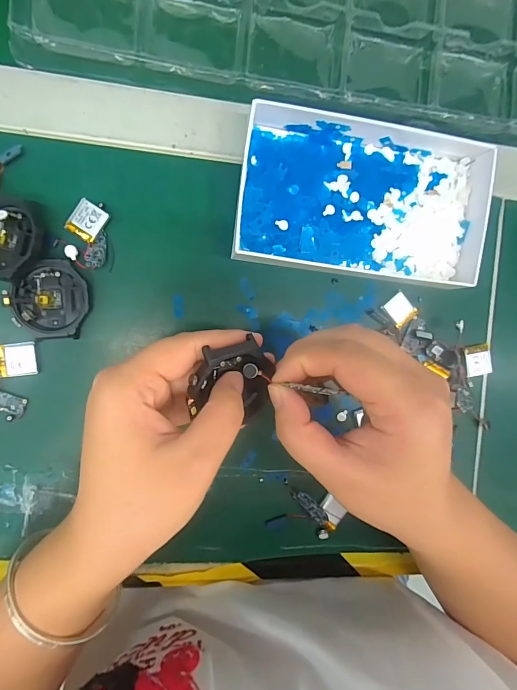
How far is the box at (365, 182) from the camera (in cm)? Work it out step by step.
Opposite edges: (241, 174), (490, 211)
Physical size ~ 17.8 cm
Size in the image = sqrt((490 - 241)**2 + (211 - 174)**2) = 252 px
Focal length ~ 370 px
Depth = focal length * physical size / size in the image = 370 * 17.8 / 252 = 26.1 cm
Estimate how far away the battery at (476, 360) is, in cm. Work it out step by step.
Opposite edges: (476, 344), (480, 376)
Physical size ~ 2.5 cm
Size in the image = sqrt((480 - 476)**2 + (376 - 344)**2) = 32 px
Depth = focal length * physical size / size in the image = 370 * 2.5 / 32 = 28.9 cm
